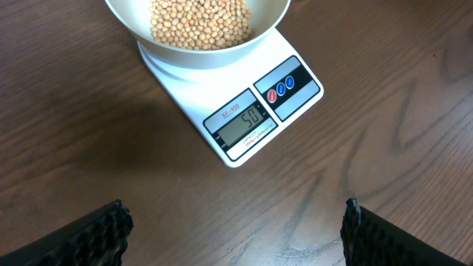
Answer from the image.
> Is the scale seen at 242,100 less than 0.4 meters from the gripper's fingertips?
Yes.
